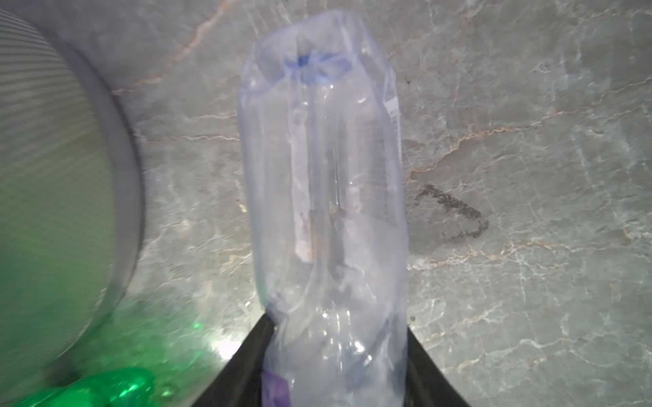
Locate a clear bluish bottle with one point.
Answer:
(321, 176)

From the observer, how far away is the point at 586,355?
12.7 centimetres

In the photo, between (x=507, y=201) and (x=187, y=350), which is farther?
(x=187, y=350)

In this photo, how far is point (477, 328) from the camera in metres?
0.13

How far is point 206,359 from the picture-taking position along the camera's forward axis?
0.486ft

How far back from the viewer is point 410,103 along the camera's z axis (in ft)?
0.41

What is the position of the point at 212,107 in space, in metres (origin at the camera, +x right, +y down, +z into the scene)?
(-0.068, -0.050, 0.135)

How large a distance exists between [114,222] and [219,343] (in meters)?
0.09

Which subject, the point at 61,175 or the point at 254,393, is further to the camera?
the point at 61,175

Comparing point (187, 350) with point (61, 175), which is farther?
point (187, 350)

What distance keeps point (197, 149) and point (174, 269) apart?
73 mm

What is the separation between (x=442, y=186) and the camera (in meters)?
0.13

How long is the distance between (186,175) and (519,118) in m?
0.19

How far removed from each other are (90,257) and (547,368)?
25.5 cm

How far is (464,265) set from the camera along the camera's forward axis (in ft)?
0.42

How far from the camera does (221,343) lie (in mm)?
146

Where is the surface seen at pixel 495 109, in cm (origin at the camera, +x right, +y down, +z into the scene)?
(8.9, -4.4, 12.1)

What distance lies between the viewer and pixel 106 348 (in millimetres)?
154
